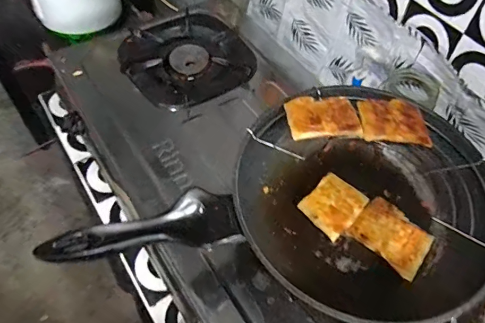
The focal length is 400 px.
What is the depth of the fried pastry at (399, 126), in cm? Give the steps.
Edges: (357, 101), (431, 146)
Actual size ≈ 11.0 cm
Size in the image = √((431 − 357)² + (146 − 101)²) = 87 px
Distance = focal length × actual size ÷ size in the image = 400 × 11.0 ÷ 87 = 50.6 cm
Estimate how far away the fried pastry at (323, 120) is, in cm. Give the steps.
Edges: (286, 118), (357, 114)
Actual size ≈ 9.0 cm
Size in the image = √((357 − 286)² + (118 − 114)²) = 71 px
Distance = focal length × actual size ÷ size in the image = 400 × 9.0 ÷ 71 = 50.7 cm
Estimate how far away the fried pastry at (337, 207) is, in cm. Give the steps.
Edges: (351, 185), (314, 225)
Actual size ≈ 7.1 cm
Size in the image = √((351 − 314)² + (225 − 185)²) = 54 px
Distance = focal length × actual size ÷ size in the image = 400 × 7.1 ÷ 54 = 52.6 cm
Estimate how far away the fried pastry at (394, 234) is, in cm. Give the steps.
Edges: (359, 214), (423, 261)
Actual size ≈ 9.9 cm
Size in the image = √((423 − 359)² + (261 − 214)²) = 79 px
Distance = focal length × actual size ÷ size in the image = 400 × 9.9 ÷ 79 = 50.1 cm
